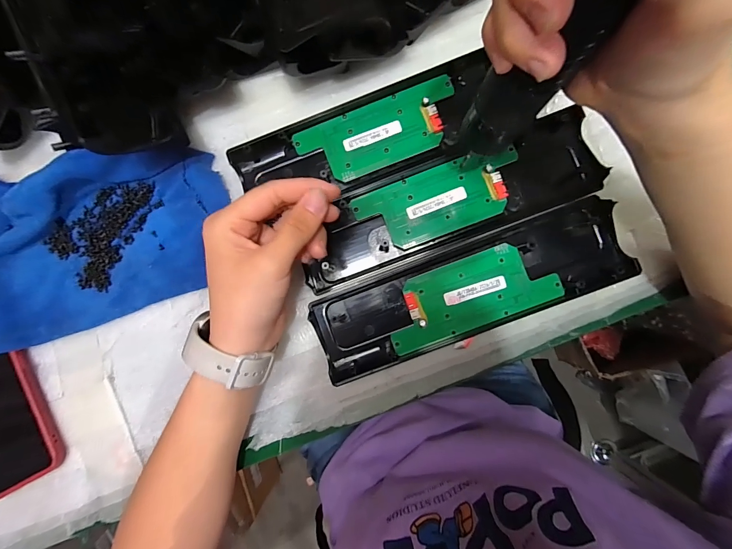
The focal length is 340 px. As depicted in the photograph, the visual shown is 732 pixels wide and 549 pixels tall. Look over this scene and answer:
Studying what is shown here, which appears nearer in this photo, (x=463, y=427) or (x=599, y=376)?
(x=463, y=427)

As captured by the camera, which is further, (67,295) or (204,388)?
(67,295)

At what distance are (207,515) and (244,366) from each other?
0.13 m

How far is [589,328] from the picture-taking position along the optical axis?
0.913 ft

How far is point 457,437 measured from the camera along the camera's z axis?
0.34 m

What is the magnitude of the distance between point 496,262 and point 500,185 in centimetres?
6.0

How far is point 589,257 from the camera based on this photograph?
0.903 feet

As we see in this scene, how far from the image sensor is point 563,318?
0.910ft

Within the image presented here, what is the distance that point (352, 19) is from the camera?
0.819 ft

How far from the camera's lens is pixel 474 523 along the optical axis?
0.24 m

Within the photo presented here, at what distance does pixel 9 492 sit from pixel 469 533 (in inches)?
14.88

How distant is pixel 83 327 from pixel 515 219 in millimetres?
373

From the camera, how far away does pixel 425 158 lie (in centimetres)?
28.0

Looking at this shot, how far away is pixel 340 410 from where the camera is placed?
28.4cm

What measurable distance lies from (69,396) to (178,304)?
0.12 m

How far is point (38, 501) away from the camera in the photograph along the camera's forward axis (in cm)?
29.0

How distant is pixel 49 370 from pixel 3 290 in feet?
0.26

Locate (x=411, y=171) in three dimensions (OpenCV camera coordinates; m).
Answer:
(0.037, -0.085, 0.280)

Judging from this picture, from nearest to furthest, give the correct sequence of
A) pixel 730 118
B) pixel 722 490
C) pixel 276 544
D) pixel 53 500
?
pixel 730 118, pixel 722 490, pixel 53 500, pixel 276 544

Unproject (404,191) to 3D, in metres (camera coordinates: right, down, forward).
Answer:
(0.032, -0.068, 0.279)

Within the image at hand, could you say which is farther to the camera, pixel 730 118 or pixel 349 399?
pixel 349 399

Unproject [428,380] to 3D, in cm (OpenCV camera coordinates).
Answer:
(5.2, 8.8, 28.3)

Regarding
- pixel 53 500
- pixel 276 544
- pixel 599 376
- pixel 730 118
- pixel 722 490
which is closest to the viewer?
pixel 730 118
